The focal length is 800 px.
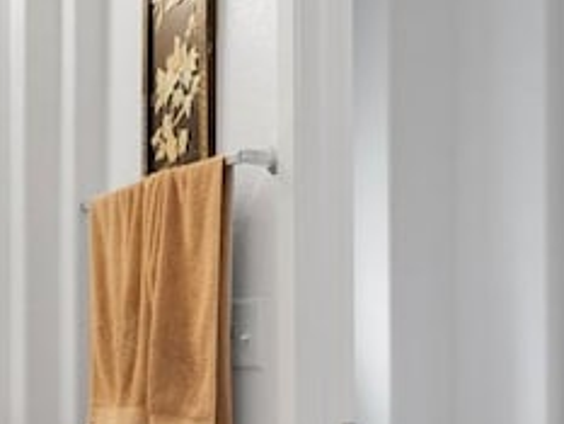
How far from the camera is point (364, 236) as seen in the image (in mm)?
2612

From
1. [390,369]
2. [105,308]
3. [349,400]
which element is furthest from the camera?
[390,369]

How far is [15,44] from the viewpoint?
1.93 metres

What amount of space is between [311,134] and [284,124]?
49 mm

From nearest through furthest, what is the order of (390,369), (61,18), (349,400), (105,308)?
(349,400), (105,308), (61,18), (390,369)

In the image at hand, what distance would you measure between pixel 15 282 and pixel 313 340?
0.86m

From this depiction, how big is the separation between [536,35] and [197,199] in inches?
58.1

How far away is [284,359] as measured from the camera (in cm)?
133

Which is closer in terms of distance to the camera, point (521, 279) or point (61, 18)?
point (61, 18)

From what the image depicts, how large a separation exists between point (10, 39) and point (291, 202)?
1.00 metres

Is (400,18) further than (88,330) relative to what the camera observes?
Yes

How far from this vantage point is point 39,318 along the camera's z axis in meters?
1.83

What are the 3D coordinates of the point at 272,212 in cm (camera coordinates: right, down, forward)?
(-2, 0, 142)

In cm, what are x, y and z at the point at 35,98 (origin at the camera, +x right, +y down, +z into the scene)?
(-60, -28, 190)

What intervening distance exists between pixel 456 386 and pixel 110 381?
139 cm

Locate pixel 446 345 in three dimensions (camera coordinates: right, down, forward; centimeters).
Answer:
(51, 43, 265)

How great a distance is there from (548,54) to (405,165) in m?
0.48

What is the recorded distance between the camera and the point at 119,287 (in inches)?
63.3

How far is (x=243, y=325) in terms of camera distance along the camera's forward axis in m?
1.45

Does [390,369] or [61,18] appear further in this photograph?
[390,369]

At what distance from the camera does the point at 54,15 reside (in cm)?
196

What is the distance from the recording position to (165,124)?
1688 mm

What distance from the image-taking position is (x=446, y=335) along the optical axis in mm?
2653
